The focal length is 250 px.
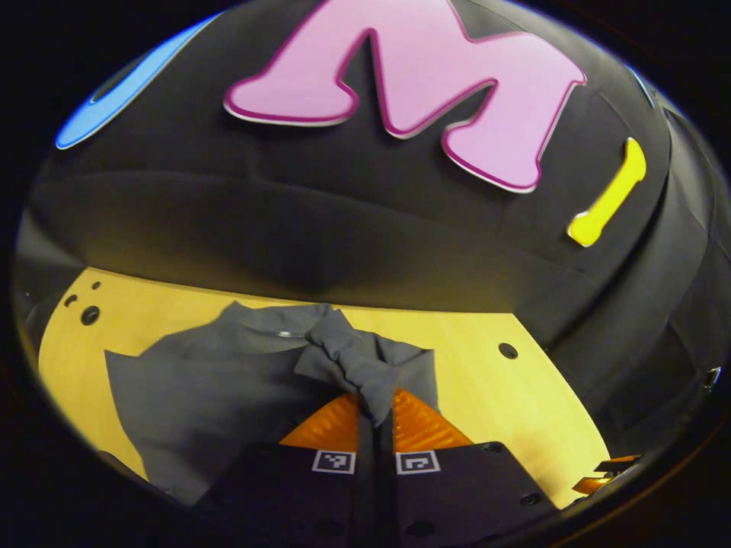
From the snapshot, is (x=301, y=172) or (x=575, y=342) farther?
(x=575, y=342)

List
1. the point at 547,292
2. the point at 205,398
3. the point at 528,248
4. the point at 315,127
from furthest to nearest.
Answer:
the point at 547,292 → the point at 528,248 → the point at 205,398 → the point at 315,127

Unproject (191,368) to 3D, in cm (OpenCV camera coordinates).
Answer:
(-23.0, 13.7, 23.6)

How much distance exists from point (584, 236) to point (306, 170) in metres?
0.478

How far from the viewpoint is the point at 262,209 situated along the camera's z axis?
24.2 cm

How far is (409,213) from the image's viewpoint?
0.879 ft

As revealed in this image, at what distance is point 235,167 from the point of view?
196 millimetres

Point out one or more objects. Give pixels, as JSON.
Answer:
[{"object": "bunched sleeve", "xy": [352, 361]}]

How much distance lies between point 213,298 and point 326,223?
25.4 centimetres

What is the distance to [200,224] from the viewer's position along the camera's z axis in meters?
0.242

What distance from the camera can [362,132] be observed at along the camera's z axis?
0.613 feet

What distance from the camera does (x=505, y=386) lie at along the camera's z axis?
0.339 metres

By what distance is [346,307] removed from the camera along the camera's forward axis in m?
0.425

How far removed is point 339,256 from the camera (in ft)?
1.032

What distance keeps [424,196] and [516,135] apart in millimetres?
140

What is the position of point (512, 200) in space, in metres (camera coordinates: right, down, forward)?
(0.186, -0.109, 0.259)

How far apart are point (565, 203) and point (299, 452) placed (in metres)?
0.430

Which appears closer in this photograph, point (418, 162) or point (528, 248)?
point (418, 162)
